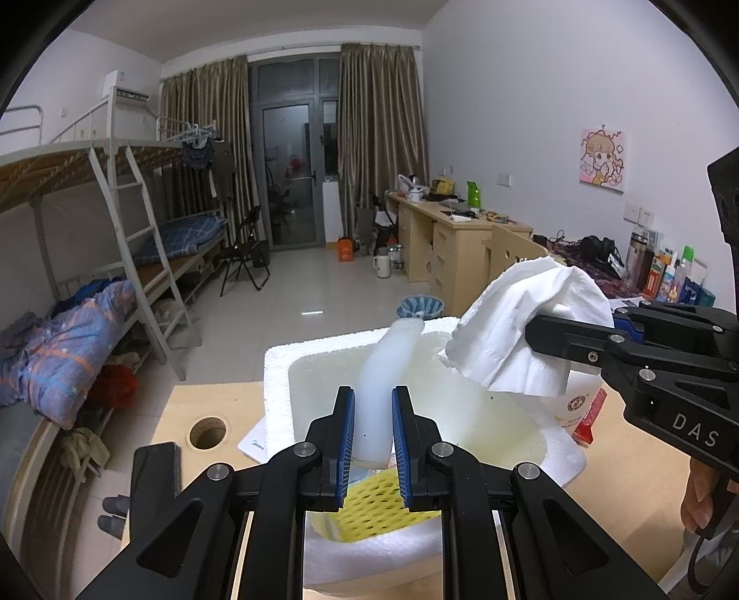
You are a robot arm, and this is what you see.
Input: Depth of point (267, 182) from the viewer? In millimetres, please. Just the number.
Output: 3069
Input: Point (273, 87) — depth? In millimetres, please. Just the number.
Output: 2440
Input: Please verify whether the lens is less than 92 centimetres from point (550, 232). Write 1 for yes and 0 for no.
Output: 0
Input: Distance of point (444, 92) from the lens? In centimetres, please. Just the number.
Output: 219.4
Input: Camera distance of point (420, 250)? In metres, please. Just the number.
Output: 2.406
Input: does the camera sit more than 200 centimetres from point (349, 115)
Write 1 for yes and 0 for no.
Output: 1
